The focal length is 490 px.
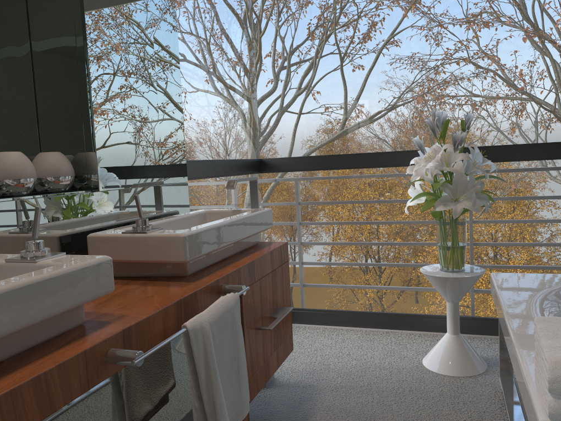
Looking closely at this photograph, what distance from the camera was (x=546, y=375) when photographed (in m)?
1.00

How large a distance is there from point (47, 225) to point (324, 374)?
153 centimetres

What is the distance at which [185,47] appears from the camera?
436 cm

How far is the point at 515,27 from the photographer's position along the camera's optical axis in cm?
1452

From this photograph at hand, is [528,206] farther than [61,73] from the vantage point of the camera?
Yes

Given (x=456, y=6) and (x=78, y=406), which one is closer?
(x=78, y=406)

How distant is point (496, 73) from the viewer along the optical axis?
1319 cm

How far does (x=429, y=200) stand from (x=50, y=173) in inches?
62.5

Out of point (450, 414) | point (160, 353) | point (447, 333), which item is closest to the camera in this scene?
point (160, 353)

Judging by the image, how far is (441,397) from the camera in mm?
2132

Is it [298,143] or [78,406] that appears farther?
[298,143]

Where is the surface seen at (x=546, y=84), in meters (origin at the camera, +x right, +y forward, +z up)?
(2.24, 4.12, 1.06)

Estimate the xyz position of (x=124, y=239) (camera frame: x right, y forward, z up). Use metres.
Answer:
(-0.47, 1.49, -0.09)

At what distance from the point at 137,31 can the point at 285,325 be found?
4.30 feet

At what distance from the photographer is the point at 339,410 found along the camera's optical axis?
2069 mm

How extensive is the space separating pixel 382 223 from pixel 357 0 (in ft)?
9.61

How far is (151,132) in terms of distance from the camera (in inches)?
76.6

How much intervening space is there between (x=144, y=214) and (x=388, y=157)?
1556mm

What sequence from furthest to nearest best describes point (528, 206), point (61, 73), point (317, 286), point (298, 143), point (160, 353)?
point (528, 206) → point (317, 286) → point (298, 143) → point (61, 73) → point (160, 353)

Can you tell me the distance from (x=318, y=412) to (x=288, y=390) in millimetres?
243

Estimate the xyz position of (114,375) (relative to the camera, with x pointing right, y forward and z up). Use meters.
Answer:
(-0.37, 1.10, -0.37)

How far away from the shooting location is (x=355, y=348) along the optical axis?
273 cm

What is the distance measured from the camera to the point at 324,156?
303 cm
